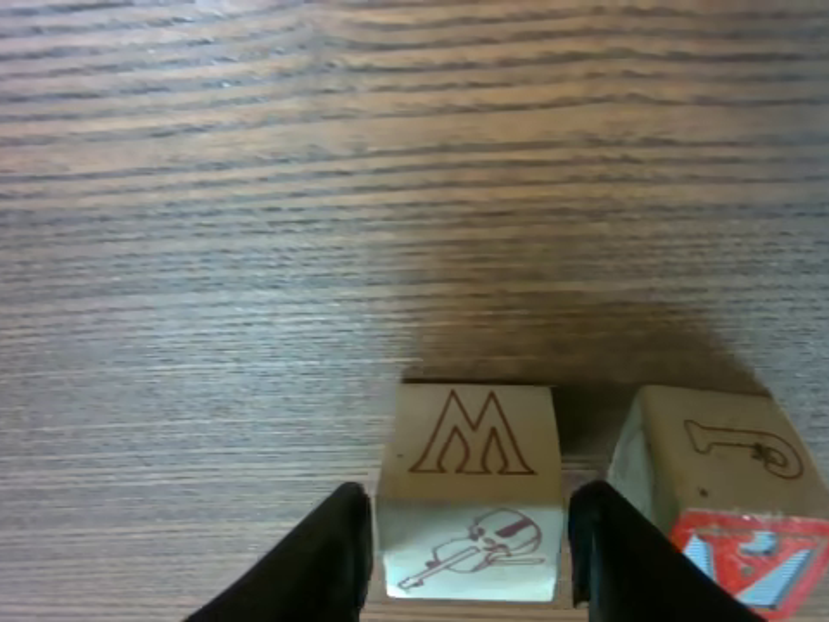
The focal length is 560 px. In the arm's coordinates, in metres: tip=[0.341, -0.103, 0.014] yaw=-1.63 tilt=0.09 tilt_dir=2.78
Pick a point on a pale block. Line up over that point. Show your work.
Pale block: pixel (468, 500)
Spot straight below the gripper: (475, 510)
Offset right in the picture ≈ 0.000 m
Offset up in the picture ≈ 0.006 m
Picture right, in the arm's axes = (cos(yaw), sin(yaw)) = (cos(-1.63), sin(-1.63)) = (-0.059, -0.998)
Picture up, in the arm's axes = (-sin(yaw), cos(yaw)) = (0.998, -0.059)
Move = offset right × picture right + offset up × picture up = 0.000 × (-0.059, -0.998) + 0.006 × (0.998, -0.059) = (0.006, 0.000) m
New position = tip + move = (0.341, -0.103) + (0.006, 0.000) = (0.347, -0.103) m
Distance to move = √(0.006² + 0.000²) = 0.006 m
Lined up to begin with (within 0.02 m)? 0.006 < 0.02, so yes
